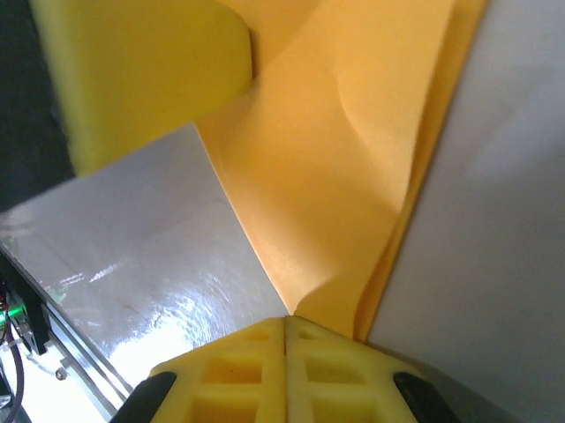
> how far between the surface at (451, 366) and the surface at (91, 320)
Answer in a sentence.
It comes to 20.6 centimeters.
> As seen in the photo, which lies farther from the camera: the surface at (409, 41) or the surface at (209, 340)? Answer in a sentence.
I think the surface at (209, 340).
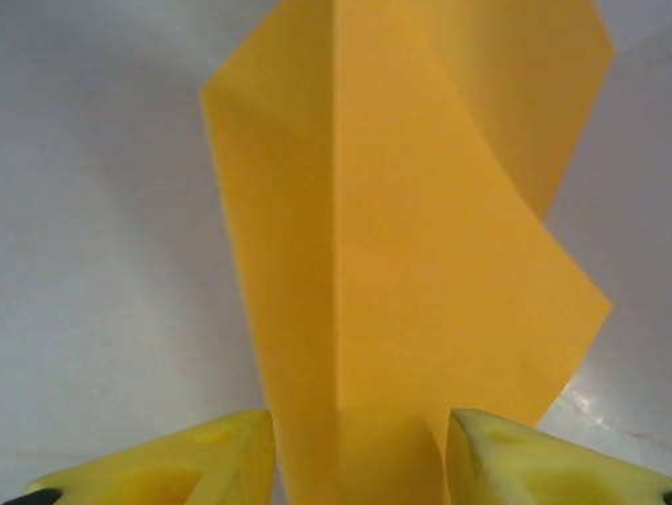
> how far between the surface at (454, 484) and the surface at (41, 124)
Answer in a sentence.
It comes to 12.4 centimeters.
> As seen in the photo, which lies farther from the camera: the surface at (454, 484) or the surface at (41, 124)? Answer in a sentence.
I think the surface at (41, 124).
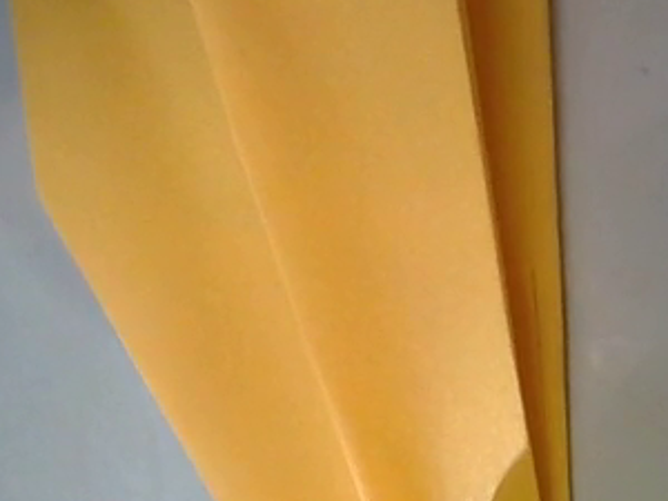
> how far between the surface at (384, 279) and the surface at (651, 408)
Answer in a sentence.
It comes to 3.1 centimeters.
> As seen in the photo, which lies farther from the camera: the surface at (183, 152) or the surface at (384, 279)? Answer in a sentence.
I think the surface at (183, 152).
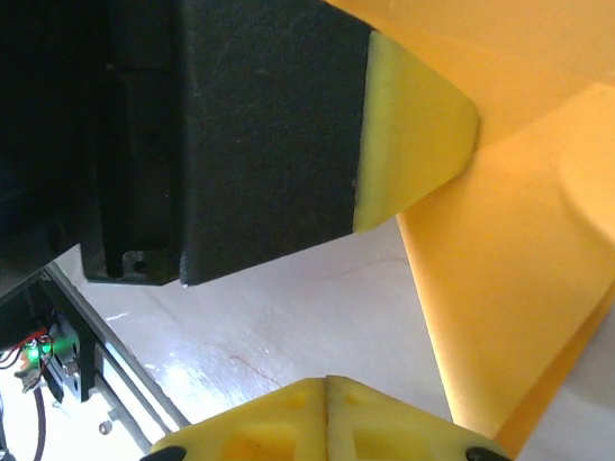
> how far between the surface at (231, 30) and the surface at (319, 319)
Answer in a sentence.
It comes to 10.4 centimeters.
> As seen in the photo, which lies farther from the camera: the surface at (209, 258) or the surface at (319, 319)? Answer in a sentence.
I think the surface at (319, 319).
